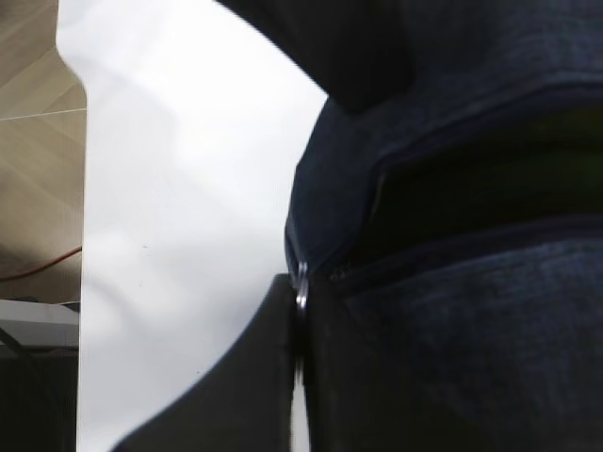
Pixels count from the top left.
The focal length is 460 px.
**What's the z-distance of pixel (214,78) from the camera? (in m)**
Depth: 0.362 m.

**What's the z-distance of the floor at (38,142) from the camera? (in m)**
Depth: 1.227 m.

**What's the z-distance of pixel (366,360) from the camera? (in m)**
Depth: 0.079 m.

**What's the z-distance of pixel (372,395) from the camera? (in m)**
Depth: 0.068 m.

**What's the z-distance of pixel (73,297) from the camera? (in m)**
Depth: 1.052 m.

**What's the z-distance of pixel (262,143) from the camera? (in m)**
Depth: 0.334 m.

